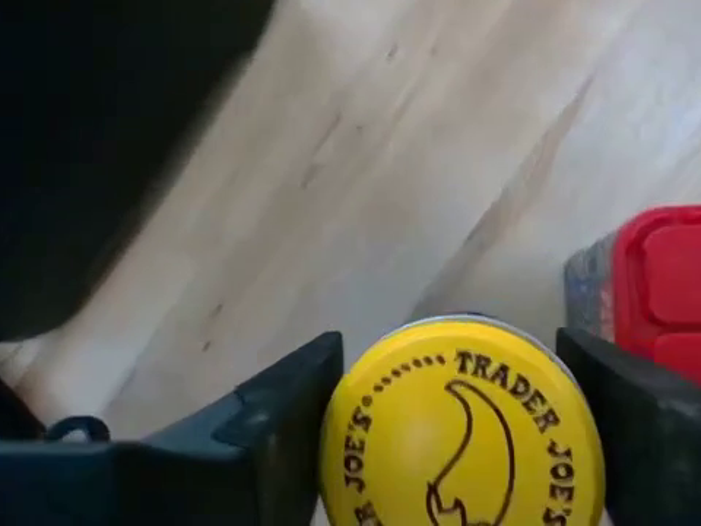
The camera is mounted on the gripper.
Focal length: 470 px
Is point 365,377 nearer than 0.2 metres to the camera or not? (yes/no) Yes.
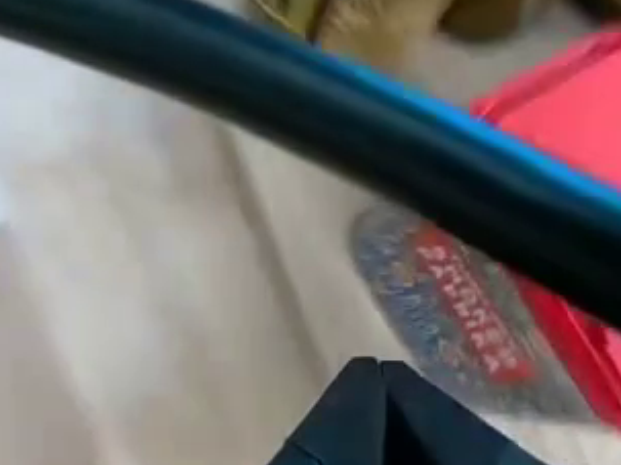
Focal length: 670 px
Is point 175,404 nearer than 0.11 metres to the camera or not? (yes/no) No.
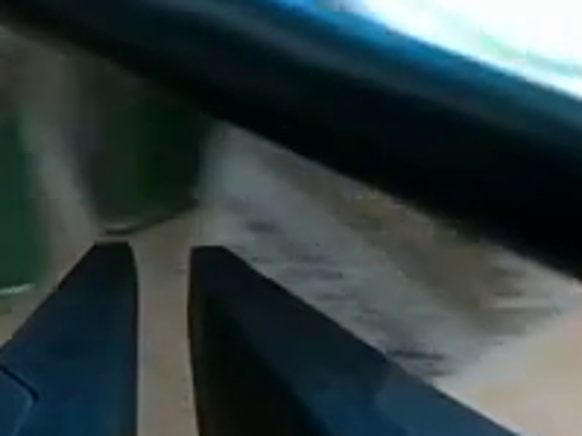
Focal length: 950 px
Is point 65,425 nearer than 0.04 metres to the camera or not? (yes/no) No.
